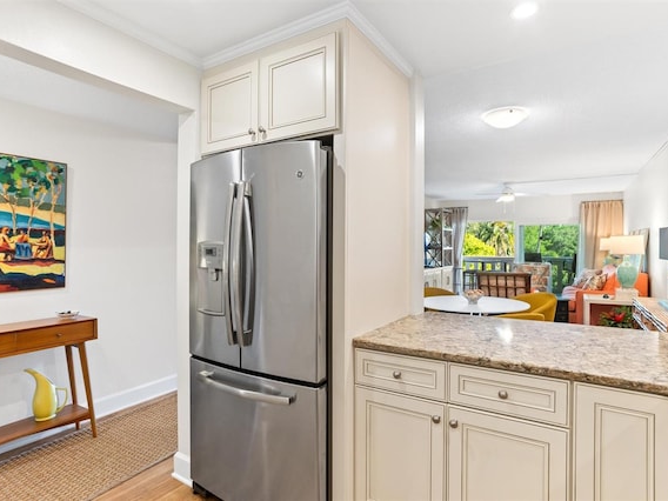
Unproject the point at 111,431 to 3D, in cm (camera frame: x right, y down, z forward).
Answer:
(-159, 129, 286)

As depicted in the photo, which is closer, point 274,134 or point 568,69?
point 274,134

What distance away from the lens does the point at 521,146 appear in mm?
4409

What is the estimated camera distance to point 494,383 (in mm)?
1476

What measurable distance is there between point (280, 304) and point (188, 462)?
121 centimetres

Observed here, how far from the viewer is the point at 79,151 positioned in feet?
9.89

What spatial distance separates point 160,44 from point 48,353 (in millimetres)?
2273

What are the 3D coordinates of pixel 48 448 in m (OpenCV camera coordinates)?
(-1.86, 1.29, 2.63)

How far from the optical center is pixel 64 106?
2778 mm

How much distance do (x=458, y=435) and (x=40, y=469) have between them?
2439 mm

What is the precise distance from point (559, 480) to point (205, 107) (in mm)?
2358

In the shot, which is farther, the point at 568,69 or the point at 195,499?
the point at 568,69

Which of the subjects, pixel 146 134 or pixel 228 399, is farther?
pixel 146 134

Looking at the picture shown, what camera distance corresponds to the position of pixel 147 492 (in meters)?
2.16

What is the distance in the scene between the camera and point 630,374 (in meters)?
1.28

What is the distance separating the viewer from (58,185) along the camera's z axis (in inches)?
114

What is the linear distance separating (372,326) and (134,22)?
181cm

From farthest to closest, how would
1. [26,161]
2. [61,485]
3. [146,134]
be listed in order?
[146,134] → [26,161] → [61,485]

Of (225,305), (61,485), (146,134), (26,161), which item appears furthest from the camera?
(146,134)

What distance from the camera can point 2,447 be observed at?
259cm

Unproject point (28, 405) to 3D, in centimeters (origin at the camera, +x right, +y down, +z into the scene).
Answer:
(-207, 105, 274)

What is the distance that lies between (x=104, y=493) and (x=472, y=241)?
8555 millimetres

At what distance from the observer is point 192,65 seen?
7.15 feet
